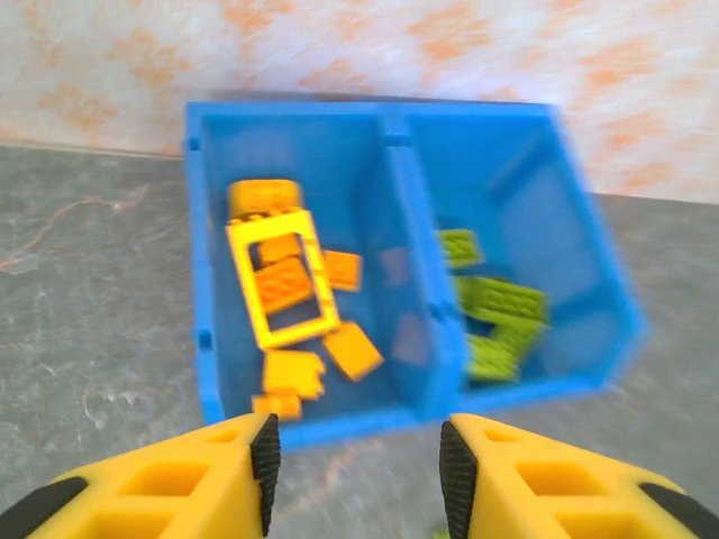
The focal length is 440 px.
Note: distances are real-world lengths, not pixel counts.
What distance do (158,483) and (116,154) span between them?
40.7cm

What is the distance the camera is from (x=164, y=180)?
40.4 centimetres

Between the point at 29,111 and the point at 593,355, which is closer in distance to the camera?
the point at 593,355

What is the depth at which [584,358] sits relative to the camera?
35.9 centimetres

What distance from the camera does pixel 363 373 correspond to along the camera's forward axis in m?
0.368

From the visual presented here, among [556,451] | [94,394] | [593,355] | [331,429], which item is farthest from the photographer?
[593,355]

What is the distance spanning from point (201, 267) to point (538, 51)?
29.4 cm

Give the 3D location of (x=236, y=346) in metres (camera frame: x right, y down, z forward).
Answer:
(-0.095, 0.062, 0.358)

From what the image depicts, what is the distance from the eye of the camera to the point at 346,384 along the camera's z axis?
0.363m

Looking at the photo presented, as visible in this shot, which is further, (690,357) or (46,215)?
(690,357)

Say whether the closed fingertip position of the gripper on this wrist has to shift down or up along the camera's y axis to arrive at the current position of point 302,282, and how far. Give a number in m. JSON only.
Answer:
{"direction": "up", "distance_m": 0.025}

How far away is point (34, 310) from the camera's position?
339 millimetres

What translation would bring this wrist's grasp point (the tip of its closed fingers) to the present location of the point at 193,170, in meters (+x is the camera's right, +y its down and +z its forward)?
(-0.106, -0.101, 0.195)

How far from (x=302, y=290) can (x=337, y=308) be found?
39 mm

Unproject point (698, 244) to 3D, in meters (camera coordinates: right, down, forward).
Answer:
(0.405, -0.031, 0.514)

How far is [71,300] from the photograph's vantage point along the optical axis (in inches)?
13.69

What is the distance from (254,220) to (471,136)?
0.655ft

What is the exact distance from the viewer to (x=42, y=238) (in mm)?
361

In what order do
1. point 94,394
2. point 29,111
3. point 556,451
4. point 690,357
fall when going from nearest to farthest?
point 556,451, point 94,394, point 29,111, point 690,357

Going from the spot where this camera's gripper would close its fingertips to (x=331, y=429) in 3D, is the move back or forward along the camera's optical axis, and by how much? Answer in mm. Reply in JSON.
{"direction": "forward", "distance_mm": 203}

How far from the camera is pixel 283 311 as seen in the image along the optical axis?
1.204 ft

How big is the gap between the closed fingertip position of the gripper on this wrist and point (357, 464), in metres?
0.278

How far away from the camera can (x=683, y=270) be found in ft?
1.621

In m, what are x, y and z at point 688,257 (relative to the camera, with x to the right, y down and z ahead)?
(0.383, -0.015, 0.502)

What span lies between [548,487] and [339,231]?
0.353 metres

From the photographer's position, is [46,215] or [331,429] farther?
[46,215]

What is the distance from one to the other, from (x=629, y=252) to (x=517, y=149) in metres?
0.197
